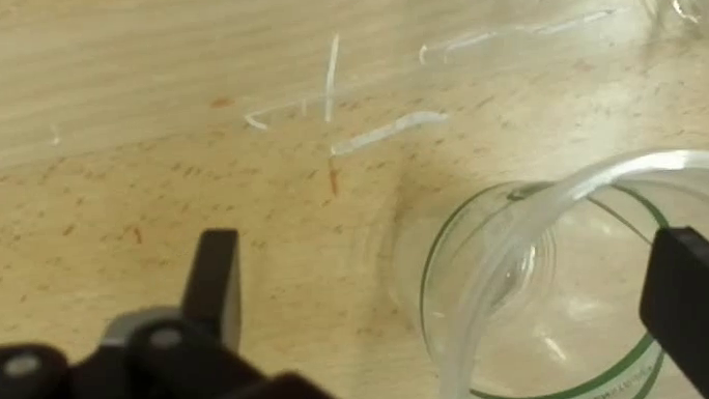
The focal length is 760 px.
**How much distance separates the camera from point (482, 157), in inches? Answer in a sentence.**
The estimated depth of point (482, 157) from the camera is 10.5 in.

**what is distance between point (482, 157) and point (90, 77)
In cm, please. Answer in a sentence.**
From point (482, 157) to point (90, 77) it is 13.2 cm.

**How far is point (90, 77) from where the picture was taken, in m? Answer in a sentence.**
Looking through the camera, point (90, 77) is about 0.236 m away.

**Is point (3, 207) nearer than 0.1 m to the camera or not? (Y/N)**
N

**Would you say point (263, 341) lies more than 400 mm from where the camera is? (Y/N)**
N

